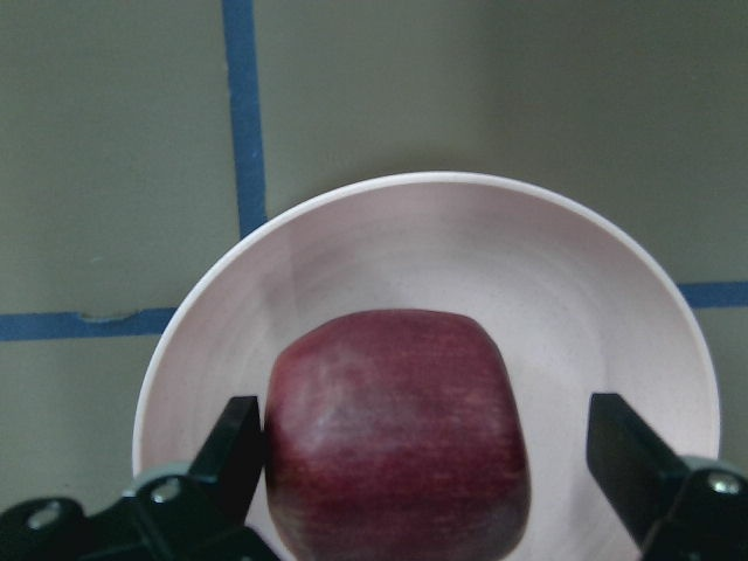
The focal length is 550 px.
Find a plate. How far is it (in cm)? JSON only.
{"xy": [582, 314], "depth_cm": 19.3}
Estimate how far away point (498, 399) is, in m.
0.131
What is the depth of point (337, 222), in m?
0.173
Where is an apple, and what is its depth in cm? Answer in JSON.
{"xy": [399, 458], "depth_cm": 12.4}
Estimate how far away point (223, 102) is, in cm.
18.3
